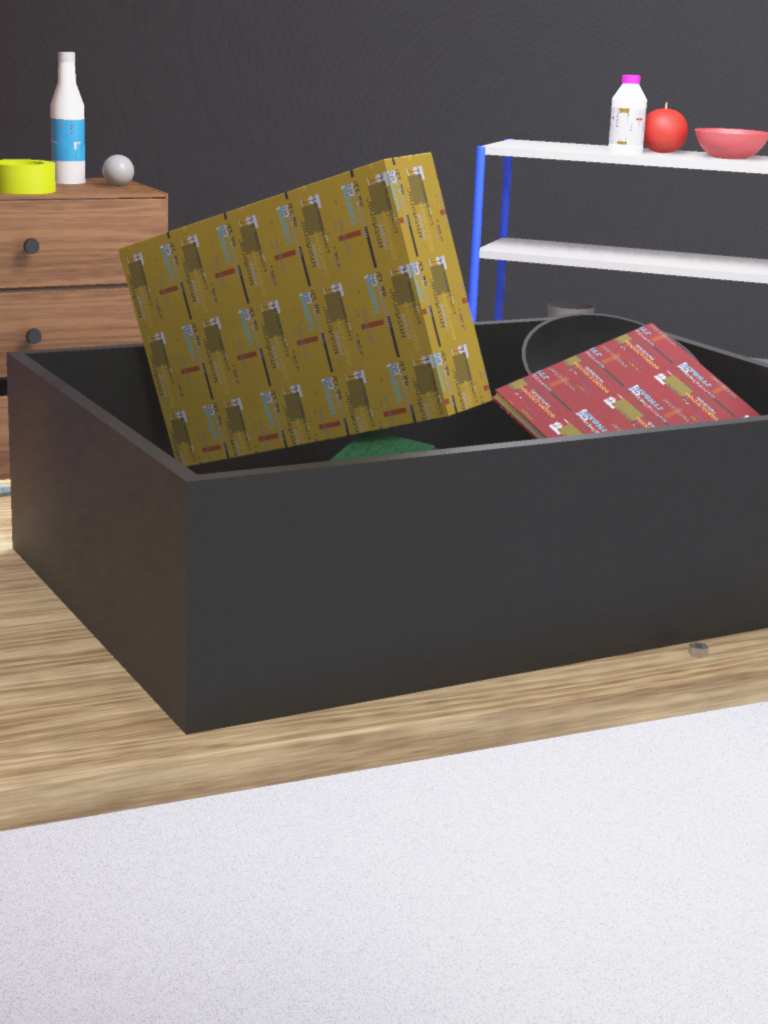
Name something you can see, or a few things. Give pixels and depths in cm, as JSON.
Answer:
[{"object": "box", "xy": [308, 315], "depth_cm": 122.0}]

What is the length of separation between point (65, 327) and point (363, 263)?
1755 mm

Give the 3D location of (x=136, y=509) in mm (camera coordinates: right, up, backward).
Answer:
(-165, 2, -1076)

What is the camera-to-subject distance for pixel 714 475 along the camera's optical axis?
1190 mm

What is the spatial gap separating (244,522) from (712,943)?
4.165 feet

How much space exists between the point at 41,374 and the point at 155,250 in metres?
0.14

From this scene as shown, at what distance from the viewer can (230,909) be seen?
6.819 ft

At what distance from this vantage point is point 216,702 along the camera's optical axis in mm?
1042

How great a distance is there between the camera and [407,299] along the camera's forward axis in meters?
1.16

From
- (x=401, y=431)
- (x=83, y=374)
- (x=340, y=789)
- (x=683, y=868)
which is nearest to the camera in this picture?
(x=83, y=374)

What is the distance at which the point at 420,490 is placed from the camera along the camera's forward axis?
3.513 ft

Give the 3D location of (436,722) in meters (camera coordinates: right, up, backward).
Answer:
(0.035, -0.141, -1.078)

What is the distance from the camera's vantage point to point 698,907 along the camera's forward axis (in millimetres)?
2128

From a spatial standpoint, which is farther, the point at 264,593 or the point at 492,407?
the point at 492,407

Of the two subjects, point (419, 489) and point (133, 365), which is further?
point (133, 365)

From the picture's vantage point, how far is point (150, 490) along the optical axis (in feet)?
3.44

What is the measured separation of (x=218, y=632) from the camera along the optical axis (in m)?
1.03

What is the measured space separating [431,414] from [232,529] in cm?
22.1
